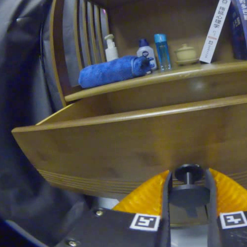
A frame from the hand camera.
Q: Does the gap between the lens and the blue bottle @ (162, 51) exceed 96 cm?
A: no
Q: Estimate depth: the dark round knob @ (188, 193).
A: 11.0 cm
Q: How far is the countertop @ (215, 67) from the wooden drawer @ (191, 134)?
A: 19.9 cm
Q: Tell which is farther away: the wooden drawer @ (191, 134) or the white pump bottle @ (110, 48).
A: the white pump bottle
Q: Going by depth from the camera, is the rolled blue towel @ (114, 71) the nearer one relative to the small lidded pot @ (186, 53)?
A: yes
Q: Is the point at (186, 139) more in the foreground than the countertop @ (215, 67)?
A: yes
